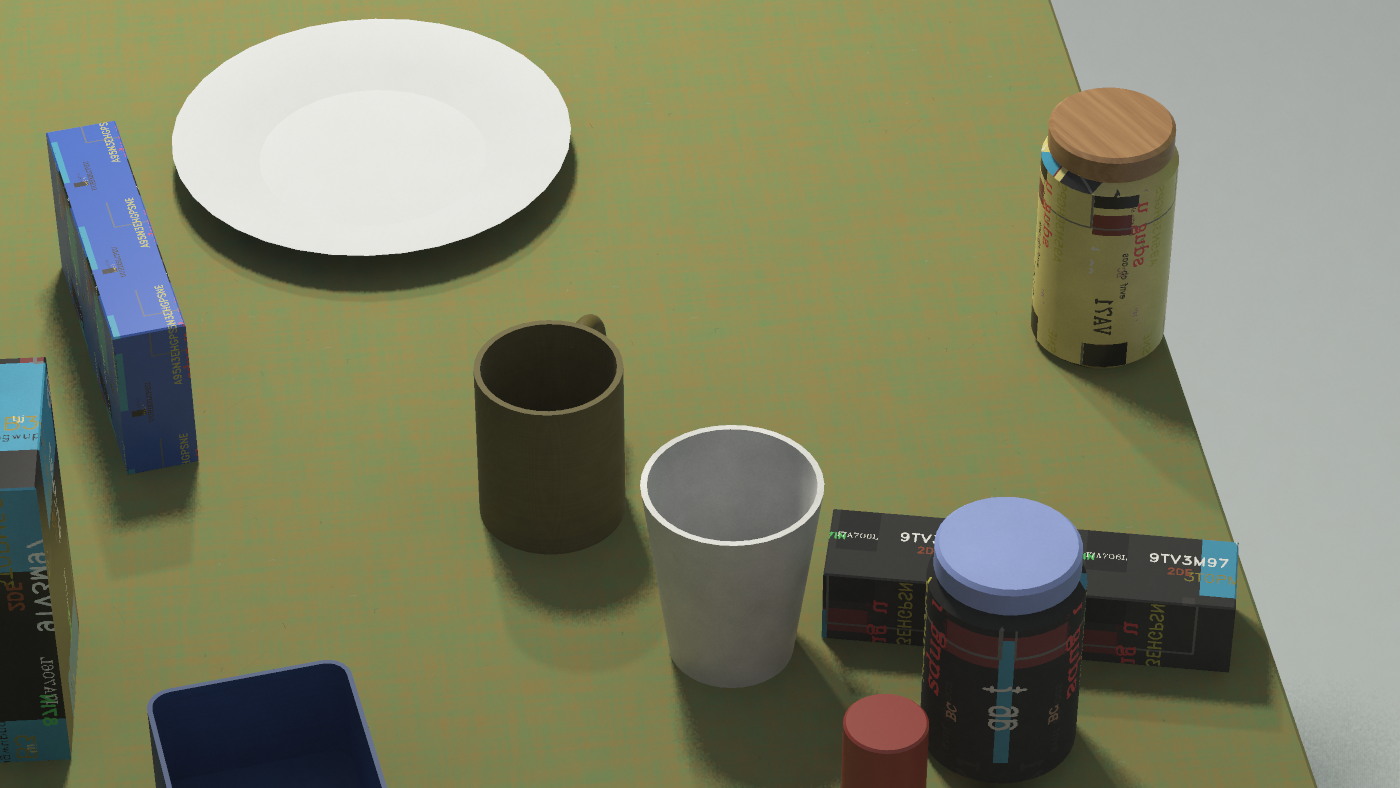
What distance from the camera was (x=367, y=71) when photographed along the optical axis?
7.701 ft

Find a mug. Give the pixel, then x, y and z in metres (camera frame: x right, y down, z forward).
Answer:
(550, 435), at (-0.069, 0.019, 2.014)

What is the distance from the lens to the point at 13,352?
2.177 m

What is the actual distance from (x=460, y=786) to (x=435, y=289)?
357 mm

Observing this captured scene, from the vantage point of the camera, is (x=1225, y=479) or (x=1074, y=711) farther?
(x=1225, y=479)

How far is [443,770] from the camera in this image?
1.950m

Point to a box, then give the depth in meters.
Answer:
(123, 298), 2.073 meters

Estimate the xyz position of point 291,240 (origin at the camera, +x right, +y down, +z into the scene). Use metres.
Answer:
(-0.208, -0.078, 2.218)

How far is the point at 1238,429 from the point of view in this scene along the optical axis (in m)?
3.294

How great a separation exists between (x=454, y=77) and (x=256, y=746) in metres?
0.520

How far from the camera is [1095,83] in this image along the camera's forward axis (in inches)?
143.20

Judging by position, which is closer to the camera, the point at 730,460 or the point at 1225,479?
the point at 730,460

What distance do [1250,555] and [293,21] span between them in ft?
3.466

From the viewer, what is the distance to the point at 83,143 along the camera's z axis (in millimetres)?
2168

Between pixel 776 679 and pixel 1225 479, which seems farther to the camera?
pixel 1225 479

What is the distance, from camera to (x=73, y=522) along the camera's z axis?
207.9 cm

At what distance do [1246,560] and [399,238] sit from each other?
1.121m

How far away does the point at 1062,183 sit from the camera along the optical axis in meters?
2.100

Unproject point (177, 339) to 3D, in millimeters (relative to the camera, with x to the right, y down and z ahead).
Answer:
(-247, -26, 2062)
